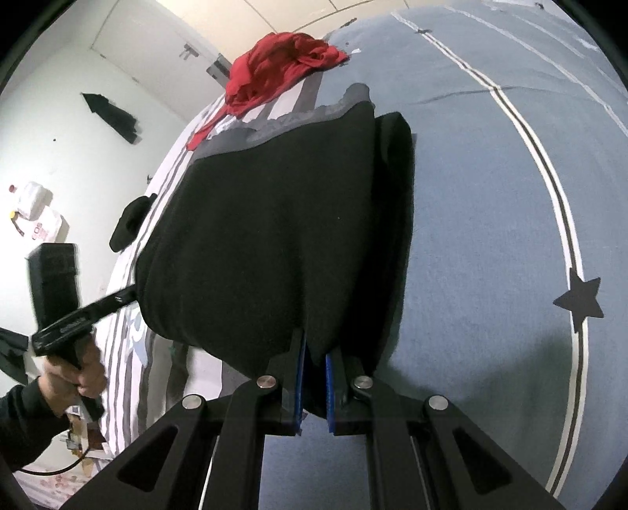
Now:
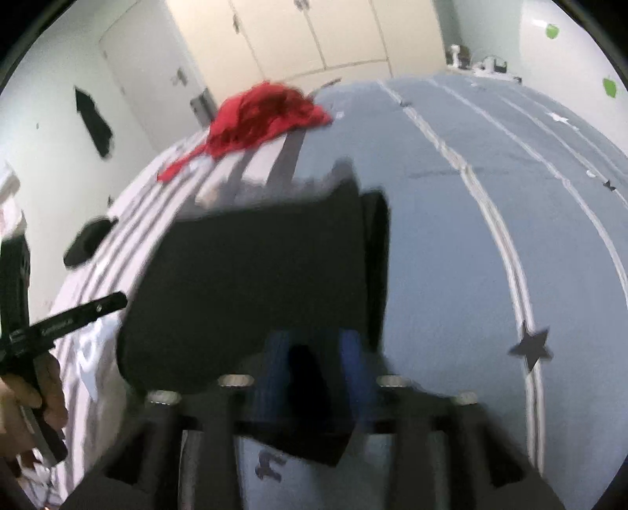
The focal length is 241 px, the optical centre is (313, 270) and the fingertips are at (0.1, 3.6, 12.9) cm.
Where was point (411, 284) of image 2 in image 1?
[443, 219]
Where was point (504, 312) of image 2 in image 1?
[550, 250]
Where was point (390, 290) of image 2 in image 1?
[415, 227]
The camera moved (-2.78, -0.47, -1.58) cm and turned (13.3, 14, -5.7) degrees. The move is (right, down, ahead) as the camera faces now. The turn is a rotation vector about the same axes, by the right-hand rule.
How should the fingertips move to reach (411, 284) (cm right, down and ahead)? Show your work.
Match in image 1: (443, 219)
Lens distortion: too large to triangulate
Depth ≈ 17.9 cm
Right of the camera ≈ 7.7 cm
Down from the camera ≈ 1.1 cm
From the fingertips = (right, down, depth) − fingertips = (7.7, 1.1, 17.9) − (0.1, 3.6, 12.9) = (7.6, -2.5, 5.0) cm
Between the fingers? no
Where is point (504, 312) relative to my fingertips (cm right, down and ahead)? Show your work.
Match in image 1: (550, 250)
Lens distortion: too large to triangulate
Depth ≈ 13.8 cm
Right of the camera ≈ 14.5 cm
Down from the camera ≈ 3.1 cm
From the fingertips = (right, down, depth) − fingertips = (14.5, 3.1, 13.8) − (0.1, 3.6, 12.9) = (14.4, -0.5, 0.9) cm
Between the fingers? no
